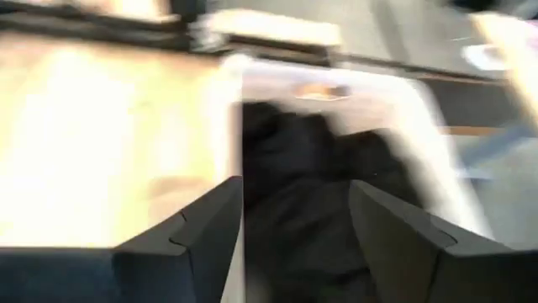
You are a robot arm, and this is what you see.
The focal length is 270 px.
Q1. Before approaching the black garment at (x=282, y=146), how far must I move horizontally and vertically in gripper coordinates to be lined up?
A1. Right: 1.0 cm and down: 8.3 cm.

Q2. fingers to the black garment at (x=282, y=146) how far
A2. ~31.1 cm.

